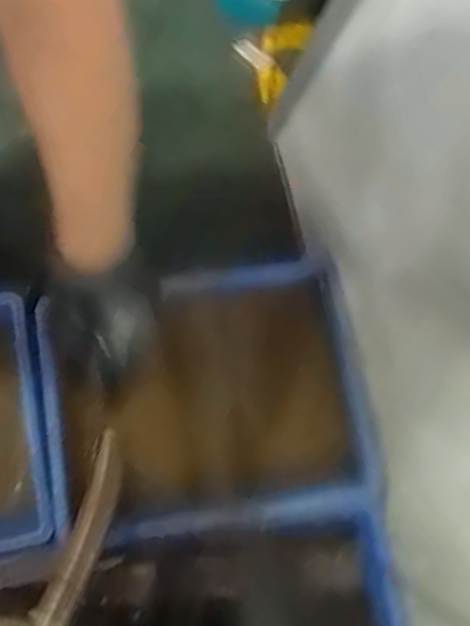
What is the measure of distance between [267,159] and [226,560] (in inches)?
28.40

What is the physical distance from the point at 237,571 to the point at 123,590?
0.589 ft

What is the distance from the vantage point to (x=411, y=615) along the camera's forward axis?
3.440ft

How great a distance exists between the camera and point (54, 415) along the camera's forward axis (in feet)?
3.441

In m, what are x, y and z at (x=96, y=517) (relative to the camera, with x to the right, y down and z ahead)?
(-0.195, 0.274, 0.996)

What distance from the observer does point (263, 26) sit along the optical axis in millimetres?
1277

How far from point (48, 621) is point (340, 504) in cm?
44.1

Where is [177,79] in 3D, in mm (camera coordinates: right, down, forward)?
(-117, -479, 1339)

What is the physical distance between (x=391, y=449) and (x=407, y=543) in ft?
0.401

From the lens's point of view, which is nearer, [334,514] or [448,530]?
[448,530]

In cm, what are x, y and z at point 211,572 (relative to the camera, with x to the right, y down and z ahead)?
(-4.3, 39.2, 115.9)

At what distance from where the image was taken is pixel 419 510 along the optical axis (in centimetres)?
96.6

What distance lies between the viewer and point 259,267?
3.605 ft

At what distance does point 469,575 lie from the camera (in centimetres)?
89.2

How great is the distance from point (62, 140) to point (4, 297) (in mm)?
692

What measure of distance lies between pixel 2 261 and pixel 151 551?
0.543 metres

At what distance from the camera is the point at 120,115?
0.385 metres

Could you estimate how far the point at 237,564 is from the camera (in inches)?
46.59

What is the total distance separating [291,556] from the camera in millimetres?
1232
